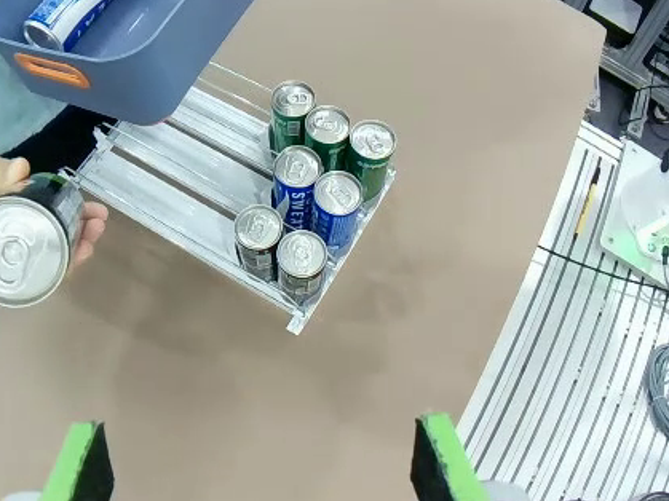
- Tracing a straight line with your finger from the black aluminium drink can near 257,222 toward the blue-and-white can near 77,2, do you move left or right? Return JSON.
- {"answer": "left"}
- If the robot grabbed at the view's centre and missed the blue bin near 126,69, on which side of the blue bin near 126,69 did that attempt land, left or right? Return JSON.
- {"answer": "right"}
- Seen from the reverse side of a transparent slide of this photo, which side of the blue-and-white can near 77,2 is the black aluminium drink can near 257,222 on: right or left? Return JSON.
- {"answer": "left"}
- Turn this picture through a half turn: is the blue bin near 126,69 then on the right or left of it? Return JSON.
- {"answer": "right"}
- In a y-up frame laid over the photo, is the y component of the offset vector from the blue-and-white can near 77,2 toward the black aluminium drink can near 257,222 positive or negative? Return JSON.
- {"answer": "negative"}
